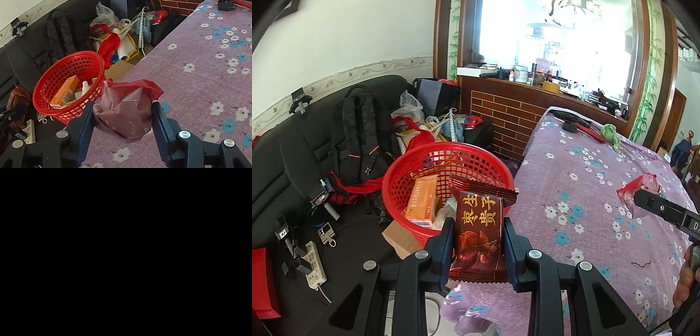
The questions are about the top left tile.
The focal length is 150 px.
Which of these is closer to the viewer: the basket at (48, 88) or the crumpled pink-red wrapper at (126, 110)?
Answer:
The crumpled pink-red wrapper.
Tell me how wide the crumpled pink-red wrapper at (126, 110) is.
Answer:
37 mm.
